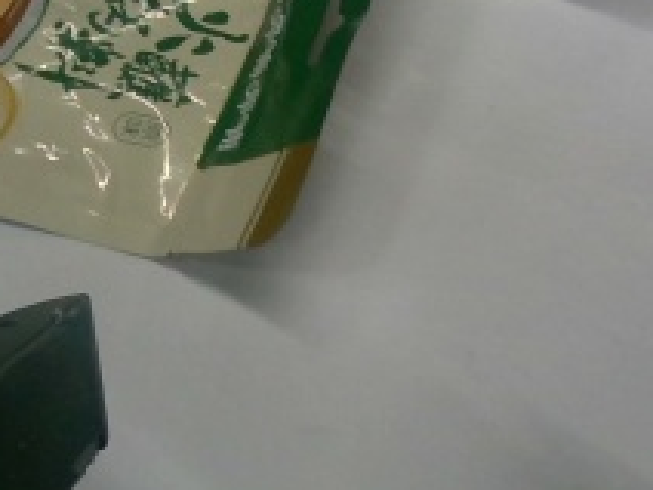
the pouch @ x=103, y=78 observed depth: 19.9 centimetres
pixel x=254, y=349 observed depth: 15.5 centimetres
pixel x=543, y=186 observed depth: 16.4 centimetres
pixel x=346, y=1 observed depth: 16.9 centimetres
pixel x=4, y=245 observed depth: 18.5 centimetres
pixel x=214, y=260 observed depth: 16.9 centimetres
